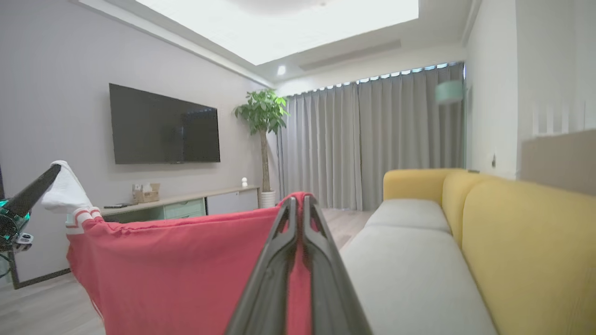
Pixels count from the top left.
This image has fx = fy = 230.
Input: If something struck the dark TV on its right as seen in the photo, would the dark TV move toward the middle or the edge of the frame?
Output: the edge
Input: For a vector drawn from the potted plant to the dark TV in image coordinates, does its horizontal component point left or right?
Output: left
